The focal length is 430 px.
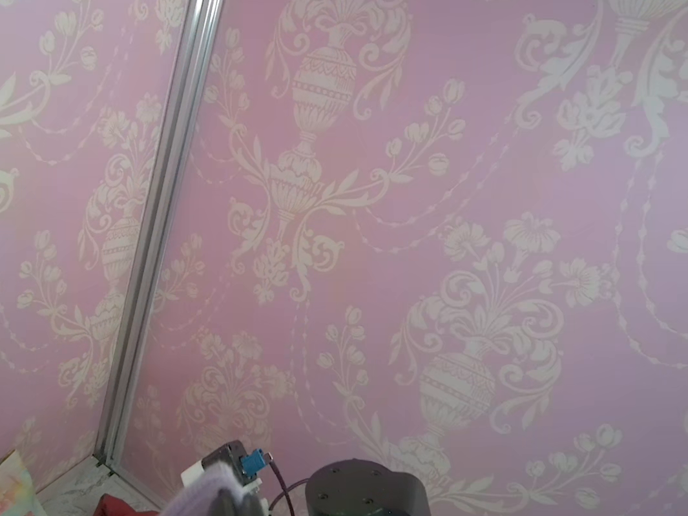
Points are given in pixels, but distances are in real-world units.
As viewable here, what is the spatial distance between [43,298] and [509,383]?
585 mm

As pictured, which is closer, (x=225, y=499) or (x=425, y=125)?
(x=225, y=499)

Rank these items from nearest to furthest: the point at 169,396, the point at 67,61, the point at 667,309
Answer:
the point at 67,61, the point at 667,309, the point at 169,396

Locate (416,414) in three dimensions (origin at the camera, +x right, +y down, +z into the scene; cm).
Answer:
(8.7, 19.3, 60.5)

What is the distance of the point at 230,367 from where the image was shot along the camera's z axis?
2.190 feet

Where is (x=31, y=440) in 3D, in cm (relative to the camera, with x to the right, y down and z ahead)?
(-46.6, 25.8, 55.8)

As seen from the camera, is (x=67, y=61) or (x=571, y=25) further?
(x=571, y=25)

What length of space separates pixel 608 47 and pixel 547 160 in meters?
0.106

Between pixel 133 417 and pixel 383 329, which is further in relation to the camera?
pixel 133 417

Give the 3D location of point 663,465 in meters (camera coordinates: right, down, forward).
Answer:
(0.323, 0.206, 0.547)

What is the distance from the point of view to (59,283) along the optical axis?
511 millimetres

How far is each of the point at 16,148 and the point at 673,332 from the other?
0.695 meters

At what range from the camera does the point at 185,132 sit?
2.002 ft

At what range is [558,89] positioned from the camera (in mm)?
517

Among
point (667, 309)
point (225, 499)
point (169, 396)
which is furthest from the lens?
point (169, 396)

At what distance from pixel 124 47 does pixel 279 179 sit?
249 millimetres

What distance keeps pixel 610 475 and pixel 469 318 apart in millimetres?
212

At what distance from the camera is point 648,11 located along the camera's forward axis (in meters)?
0.491

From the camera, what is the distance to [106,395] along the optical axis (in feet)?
2.306

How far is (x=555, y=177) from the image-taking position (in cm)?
53.0

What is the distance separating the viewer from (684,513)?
0.549 m

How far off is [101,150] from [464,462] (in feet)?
1.949

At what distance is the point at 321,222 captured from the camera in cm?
59.7
